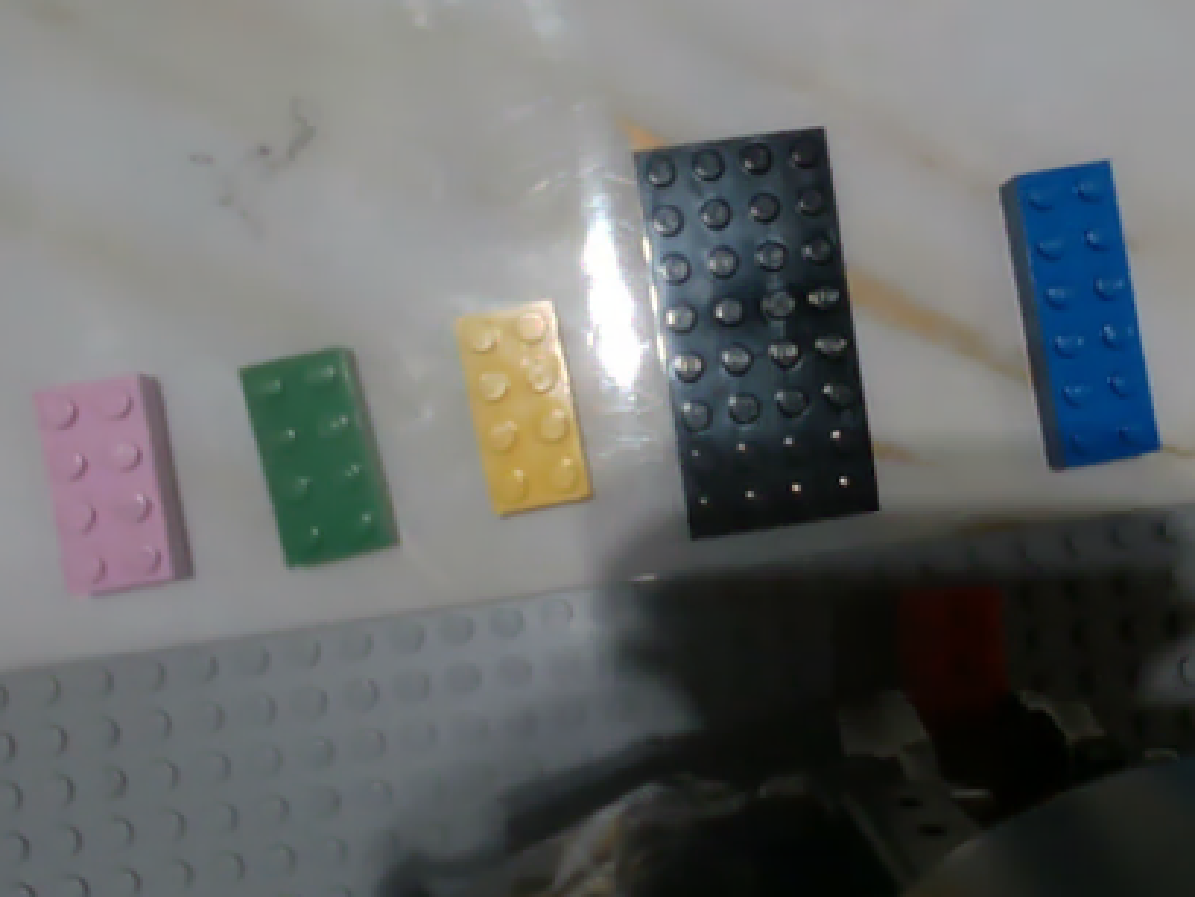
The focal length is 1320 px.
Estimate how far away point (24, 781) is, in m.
0.209
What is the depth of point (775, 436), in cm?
21.7
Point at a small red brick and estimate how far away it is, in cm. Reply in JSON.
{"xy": [956, 647], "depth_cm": 21.3}
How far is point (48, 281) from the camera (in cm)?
21.0
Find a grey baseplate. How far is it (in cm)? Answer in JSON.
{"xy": [130, 752], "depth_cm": 21.1}
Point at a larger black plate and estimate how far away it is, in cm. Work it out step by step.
Pixel: (755, 331)
Opposite edges: (729, 140), (786, 525)
Span in the image = sqrt((786 - 729)^2 + (525 - 140)^2) = 389 px
True span ≈ 6.4 cm
Distance = focal length * true span / span in the image = 1320 * 6.4 / 389 = 21.7 cm
